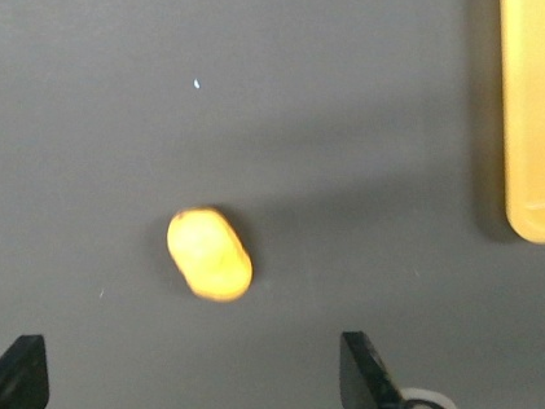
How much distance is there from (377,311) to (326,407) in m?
0.12

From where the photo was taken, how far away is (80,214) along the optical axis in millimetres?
439

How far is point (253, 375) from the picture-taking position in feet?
1.69

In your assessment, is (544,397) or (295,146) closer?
(295,146)

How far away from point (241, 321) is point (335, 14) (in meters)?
0.29

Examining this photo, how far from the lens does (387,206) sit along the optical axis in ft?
1.56

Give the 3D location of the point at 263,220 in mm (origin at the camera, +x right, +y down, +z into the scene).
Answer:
(-9, 14, 464)

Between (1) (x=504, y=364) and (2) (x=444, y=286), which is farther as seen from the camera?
(1) (x=504, y=364)

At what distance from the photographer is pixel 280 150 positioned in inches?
17.51

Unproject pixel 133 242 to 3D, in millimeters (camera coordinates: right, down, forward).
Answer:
(-128, 35, 455)

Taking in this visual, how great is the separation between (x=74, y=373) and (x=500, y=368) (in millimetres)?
434

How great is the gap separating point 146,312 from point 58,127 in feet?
0.63

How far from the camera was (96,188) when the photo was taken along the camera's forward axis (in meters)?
0.43

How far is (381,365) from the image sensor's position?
0.14 meters

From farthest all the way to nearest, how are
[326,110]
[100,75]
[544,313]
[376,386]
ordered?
[544,313], [326,110], [100,75], [376,386]

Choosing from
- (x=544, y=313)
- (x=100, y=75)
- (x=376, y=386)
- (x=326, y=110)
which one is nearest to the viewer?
(x=376, y=386)

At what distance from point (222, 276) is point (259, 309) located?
3.25 inches

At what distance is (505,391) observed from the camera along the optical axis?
1.833 ft

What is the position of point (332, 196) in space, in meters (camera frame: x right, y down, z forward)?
(0.053, -0.008, 0.465)

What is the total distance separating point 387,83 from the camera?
438mm

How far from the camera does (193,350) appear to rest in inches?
19.59

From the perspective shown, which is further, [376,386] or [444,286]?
[444,286]

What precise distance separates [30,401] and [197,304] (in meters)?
0.35
